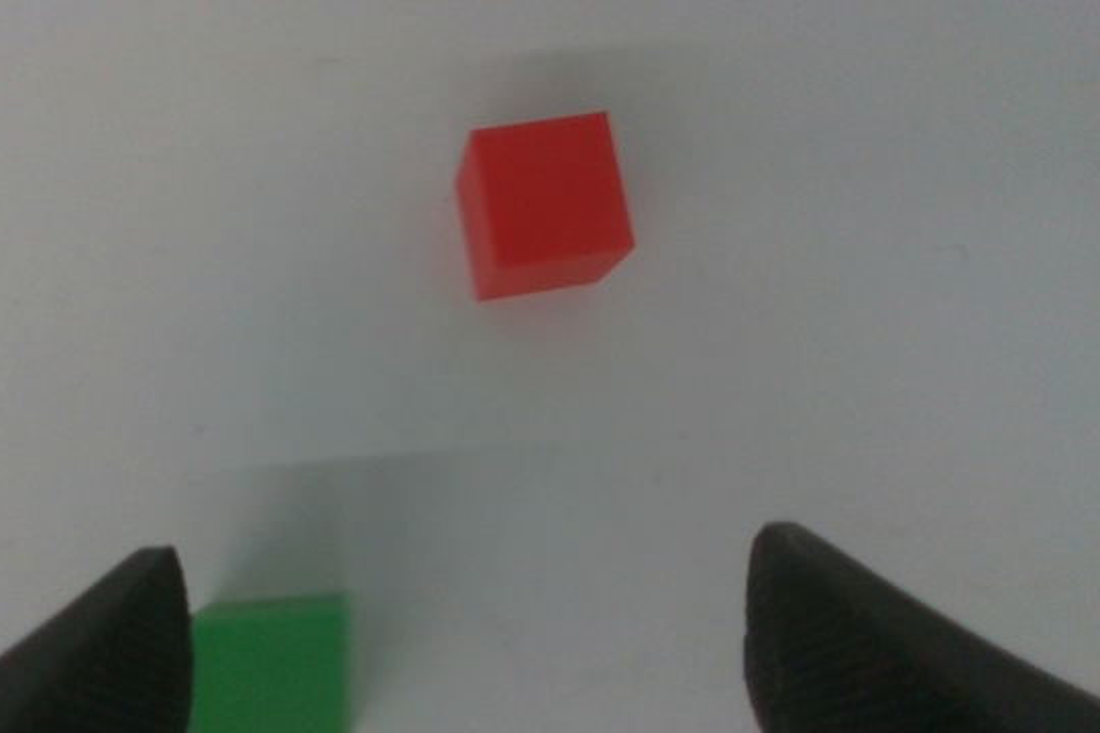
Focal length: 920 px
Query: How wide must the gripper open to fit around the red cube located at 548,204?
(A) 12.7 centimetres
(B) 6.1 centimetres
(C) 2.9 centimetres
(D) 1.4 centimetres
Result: (B) 6.1 centimetres
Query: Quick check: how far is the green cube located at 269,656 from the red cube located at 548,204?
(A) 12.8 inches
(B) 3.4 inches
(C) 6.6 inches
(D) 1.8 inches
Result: (C) 6.6 inches
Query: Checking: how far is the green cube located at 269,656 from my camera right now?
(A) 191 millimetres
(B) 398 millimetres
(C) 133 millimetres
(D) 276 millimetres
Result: (D) 276 millimetres
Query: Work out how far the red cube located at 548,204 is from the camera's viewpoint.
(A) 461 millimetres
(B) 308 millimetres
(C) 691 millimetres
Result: (B) 308 millimetres
